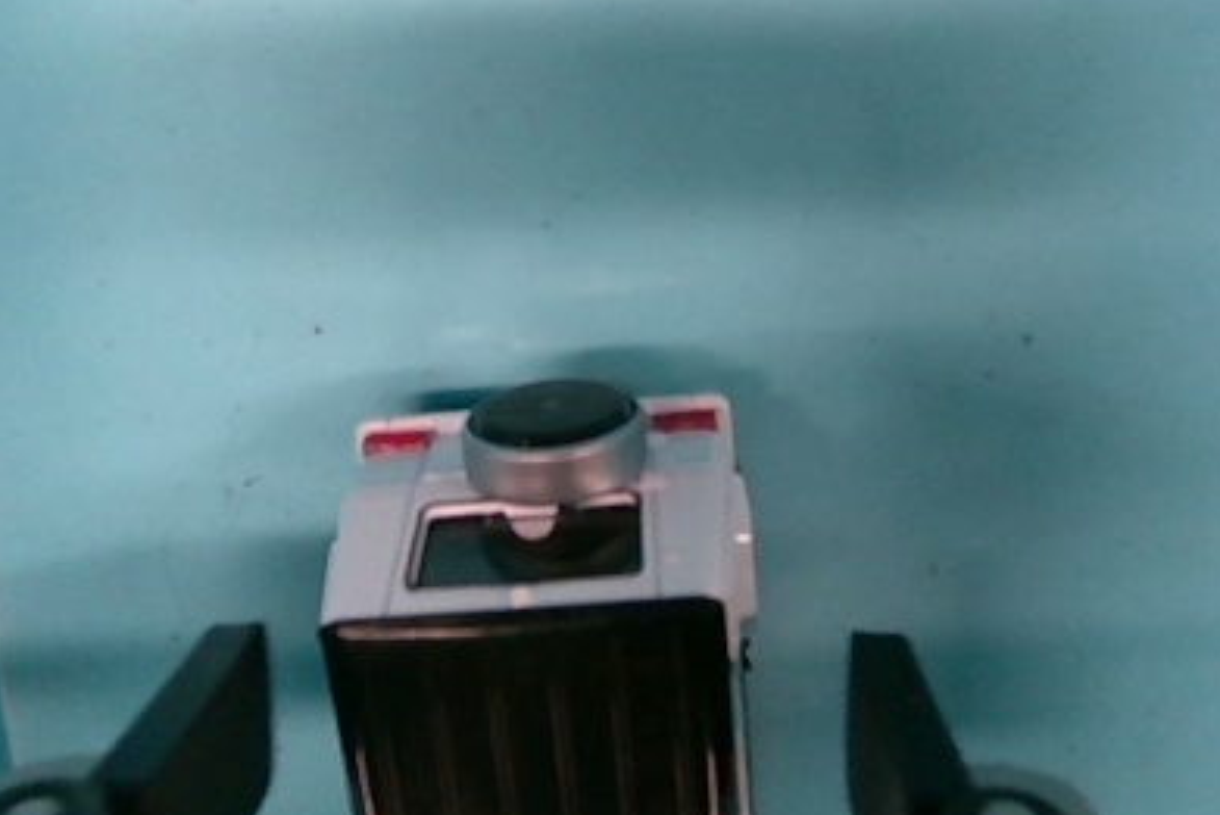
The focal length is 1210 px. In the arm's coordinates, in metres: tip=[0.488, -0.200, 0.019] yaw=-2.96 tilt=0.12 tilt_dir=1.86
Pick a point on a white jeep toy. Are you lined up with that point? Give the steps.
White jeep toy: pixel (550, 691)
Spot straight below the gripper: (567, 682)
Gap right in the picture ≈ 0.000 m
Gap up in the picture ≈ 0.020 m
Picture right, in the arm's axes = (cos(yaw), sin(yaw)) = (cos(-2.96), sin(-2.96)) = (-0.984, -0.181)
Picture up, in the arm's axes = (-sin(yaw), cos(yaw)) = (0.181, -0.984)
Move = gap right * picture right + gap up * picture up = 0.000 * (-0.984, -0.181) + 0.020 * (0.181, -0.984) = (0.004, -0.020) m
New position = tip + move = (0.488, -0.200) + (0.004, -0.020) = (0.492, -0.220) m
Distance to move = sqrt(0.004^2 + (-0.020)^2) = 0.02040 m
Lined up (within 0.02 m)? 0.02040 >= 0.02, so no
